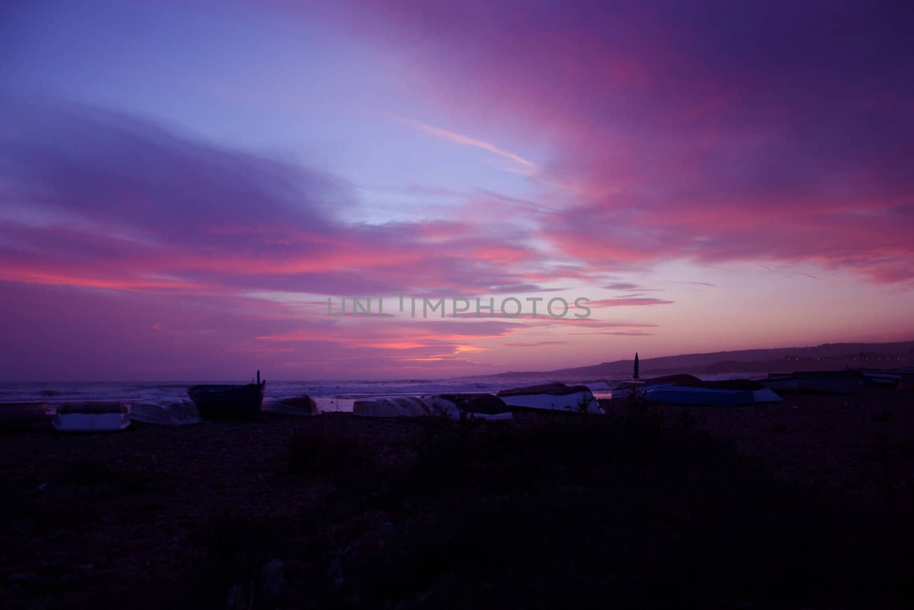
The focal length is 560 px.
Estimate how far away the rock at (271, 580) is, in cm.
431.2
